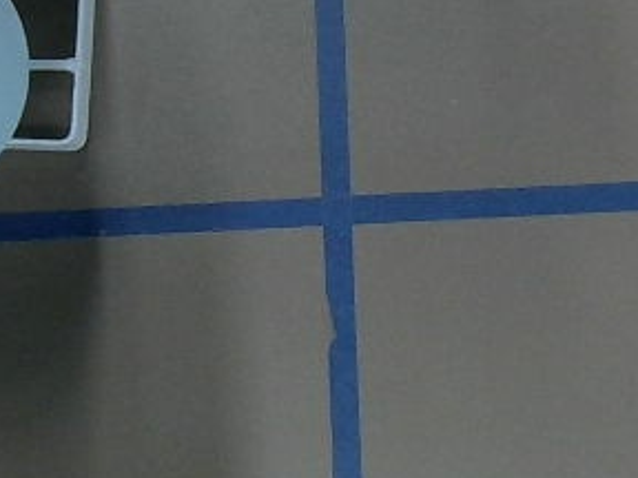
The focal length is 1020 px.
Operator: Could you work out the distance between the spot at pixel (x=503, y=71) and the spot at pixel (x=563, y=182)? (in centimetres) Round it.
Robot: 4 cm
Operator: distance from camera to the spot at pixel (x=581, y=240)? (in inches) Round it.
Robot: I'd say 14 in.
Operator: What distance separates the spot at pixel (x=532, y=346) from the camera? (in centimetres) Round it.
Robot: Somewhere near 34 cm.
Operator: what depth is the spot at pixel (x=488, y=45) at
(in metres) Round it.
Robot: The spot at pixel (x=488, y=45) sits about 0.35 m away.
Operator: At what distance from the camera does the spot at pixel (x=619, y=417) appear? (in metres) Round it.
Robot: It's 0.34 m away.
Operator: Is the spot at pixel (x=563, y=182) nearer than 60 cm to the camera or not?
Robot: yes
